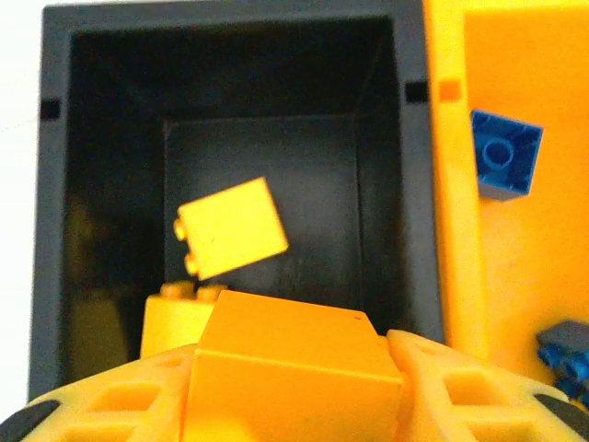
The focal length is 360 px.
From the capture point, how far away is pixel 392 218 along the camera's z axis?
0.386 feet

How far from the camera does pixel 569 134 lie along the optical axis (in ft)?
0.582

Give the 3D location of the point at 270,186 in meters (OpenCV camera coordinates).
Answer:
(-0.010, -0.018, 0.182)

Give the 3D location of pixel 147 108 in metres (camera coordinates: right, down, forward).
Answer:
(-0.066, -0.053, 0.167)

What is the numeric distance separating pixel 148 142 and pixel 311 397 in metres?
0.144

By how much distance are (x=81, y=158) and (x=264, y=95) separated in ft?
0.261

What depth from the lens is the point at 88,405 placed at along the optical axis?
60mm

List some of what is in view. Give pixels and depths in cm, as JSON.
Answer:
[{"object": "yellow-orange container", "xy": [451, 229], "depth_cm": 10.1}, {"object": "black container", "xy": [53, 229], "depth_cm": 10.8}, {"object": "yellow lego", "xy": [287, 333], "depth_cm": 7.2}]

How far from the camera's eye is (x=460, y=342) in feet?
0.322

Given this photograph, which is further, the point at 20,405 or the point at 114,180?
the point at 20,405

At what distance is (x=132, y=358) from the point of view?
14.7 cm

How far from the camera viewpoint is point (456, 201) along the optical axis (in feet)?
0.333

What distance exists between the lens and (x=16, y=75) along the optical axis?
0.197 metres

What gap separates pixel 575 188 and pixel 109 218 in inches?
8.32

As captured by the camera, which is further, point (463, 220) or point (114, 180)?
point (114, 180)

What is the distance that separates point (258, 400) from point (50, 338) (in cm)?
7.7

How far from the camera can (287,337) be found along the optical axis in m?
0.071

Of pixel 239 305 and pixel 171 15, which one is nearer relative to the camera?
pixel 239 305
